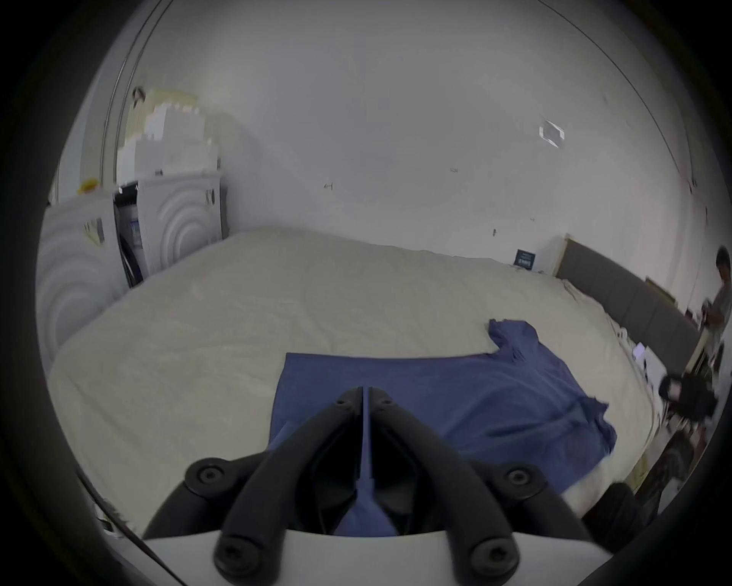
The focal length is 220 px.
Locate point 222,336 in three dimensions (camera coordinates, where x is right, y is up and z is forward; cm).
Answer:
(-27.5, -8.1, 34.9)

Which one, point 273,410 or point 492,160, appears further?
point 492,160

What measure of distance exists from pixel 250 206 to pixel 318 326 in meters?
1.03

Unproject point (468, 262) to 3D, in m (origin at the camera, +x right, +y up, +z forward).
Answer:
(0.531, 0.165, 1.045)

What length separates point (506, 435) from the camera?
0.24 meters

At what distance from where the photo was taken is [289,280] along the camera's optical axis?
576 mm

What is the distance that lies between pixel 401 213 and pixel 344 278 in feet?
2.13

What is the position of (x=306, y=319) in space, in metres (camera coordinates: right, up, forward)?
(-0.126, -0.054, 0.437)

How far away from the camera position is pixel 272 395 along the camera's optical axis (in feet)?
0.90

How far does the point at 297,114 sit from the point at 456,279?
1.13m

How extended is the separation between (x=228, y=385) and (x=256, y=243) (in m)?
0.70

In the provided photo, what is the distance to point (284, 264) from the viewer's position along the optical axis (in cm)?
66.5

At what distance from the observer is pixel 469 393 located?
1.031ft

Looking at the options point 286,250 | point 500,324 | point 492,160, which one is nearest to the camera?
point 500,324

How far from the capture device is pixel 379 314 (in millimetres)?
497

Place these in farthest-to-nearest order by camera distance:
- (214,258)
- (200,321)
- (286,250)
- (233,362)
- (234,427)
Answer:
(286,250) → (214,258) → (200,321) → (233,362) → (234,427)

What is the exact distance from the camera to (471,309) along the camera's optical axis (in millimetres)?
584

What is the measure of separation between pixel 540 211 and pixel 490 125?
630 mm

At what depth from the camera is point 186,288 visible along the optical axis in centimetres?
45.0

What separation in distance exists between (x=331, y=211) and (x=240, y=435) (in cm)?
108.6

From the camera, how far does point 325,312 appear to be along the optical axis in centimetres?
47.2

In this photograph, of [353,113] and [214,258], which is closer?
[214,258]

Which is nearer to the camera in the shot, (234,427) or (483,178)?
(234,427)
